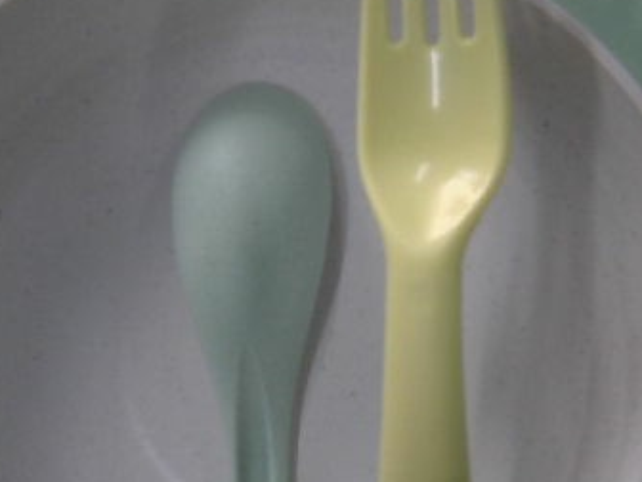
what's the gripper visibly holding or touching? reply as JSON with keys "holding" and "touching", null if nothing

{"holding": null, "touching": null}

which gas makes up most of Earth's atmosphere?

nitrogen

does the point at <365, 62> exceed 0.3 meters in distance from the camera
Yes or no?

no

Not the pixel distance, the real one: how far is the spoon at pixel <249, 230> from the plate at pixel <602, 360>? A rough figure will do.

0.08 meters

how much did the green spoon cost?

can't tell from the photo

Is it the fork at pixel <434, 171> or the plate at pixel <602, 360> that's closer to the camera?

the fork

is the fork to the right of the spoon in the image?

yes, it's on the right

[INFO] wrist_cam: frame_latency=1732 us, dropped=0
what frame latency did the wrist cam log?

1732 us

